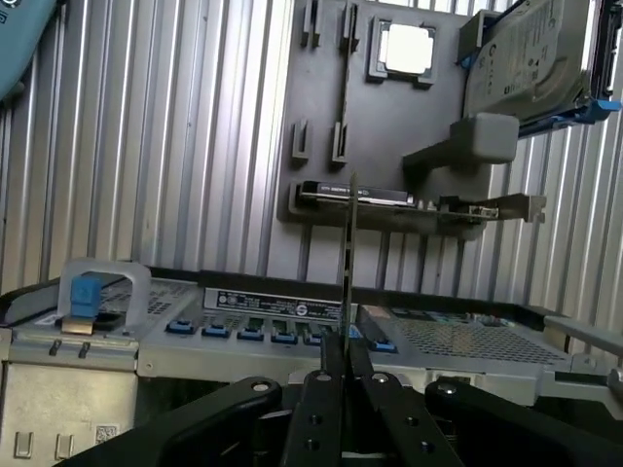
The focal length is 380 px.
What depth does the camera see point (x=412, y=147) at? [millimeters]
371 mm

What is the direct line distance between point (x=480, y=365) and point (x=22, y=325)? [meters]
0.258 m

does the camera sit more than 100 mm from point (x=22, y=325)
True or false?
true

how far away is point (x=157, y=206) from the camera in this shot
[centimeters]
35.9 cm

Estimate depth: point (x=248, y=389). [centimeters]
10.0 cm

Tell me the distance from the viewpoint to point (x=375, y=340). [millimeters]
248 mm

